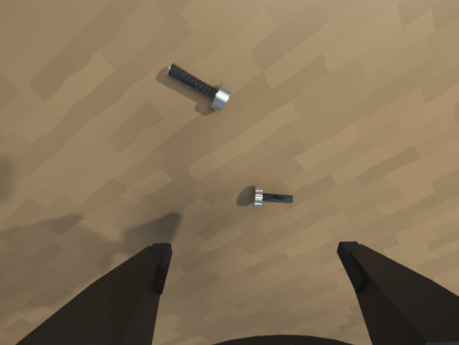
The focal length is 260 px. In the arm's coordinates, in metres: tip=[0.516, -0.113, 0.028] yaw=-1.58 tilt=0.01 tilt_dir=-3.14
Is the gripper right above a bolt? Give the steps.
Bolt: pixel (216, 94)
Going straight down, the gripper lands at: (242, 140)
Gap right in the picture ~ -0.019 m
Gap up in the picture ~ 0.042 m
Picture right, in the arm's axes = (cos(yaw), sin(yaw)) = (cos(-1.58), sin(-1.58)) = (-0.009, -1.000)
Picture up, in the arm's axes = (-sin(yaw), cos(yaw)) = (1.000, -0.009)
Move = gap right * picture right + gap up * picture up = -0.019 * (-0.009, -1.000) + 0.042 * (1.000, -0.009) = (0.042, 0.019) m
New position = tip + move = (0.516, -0.113) + (0.042, 0.019) = (0.558, -0.094) m
Length of the move = sqrt(0.042**2 + 0.019**2) = 0.046 m
Lined up (within 0.02 m)? 0.046 >= 0.02, so no
